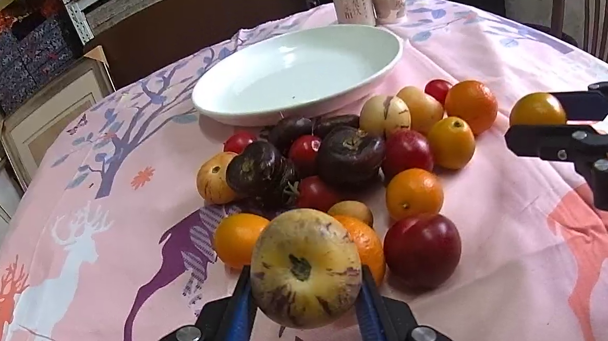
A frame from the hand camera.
**Question:** Any idea how wide the pale tan round fruit at pixel x=304, y=258 is?
**Answer:** Something like 1.4 inches.

**Question:** Which is nearer in depth, the round white ceramic plate or the large round orange at pixel x=470, y=101?
**Answer:** I'd say the large round orange.

**Question:** From the camera, how far is the pale tan round fruit at pixel x=304, y=258?
**Answer:** Close to 3.8 inches.

